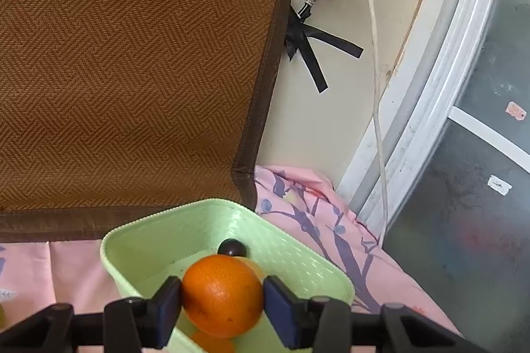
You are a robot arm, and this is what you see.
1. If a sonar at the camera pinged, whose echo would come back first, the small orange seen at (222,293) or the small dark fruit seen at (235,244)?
the small orange
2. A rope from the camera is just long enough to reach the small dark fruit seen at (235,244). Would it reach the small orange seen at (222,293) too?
yes
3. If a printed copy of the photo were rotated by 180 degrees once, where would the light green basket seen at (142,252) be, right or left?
right
